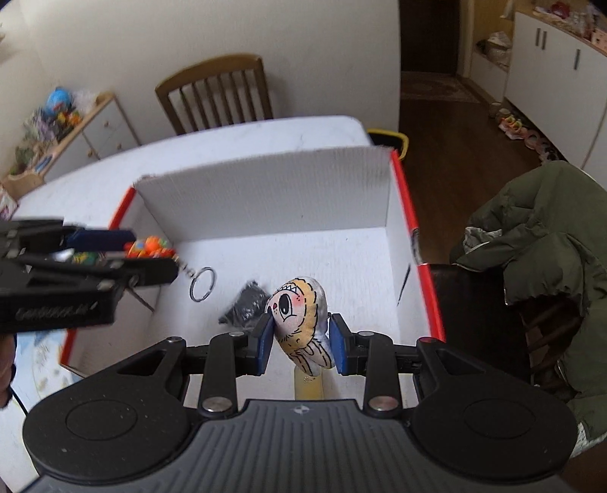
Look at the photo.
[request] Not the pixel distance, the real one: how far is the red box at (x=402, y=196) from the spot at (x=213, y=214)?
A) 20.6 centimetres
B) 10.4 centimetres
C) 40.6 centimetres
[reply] A) 20.6 centimetres
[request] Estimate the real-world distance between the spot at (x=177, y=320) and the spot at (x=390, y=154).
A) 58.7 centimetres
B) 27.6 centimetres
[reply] B) 27.6 centimetres
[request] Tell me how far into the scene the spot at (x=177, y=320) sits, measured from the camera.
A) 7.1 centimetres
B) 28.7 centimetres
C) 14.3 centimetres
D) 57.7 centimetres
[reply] B) 28.7 centimetres
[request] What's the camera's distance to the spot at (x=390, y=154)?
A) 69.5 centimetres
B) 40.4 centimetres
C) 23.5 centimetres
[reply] C) 23.5 centimetres
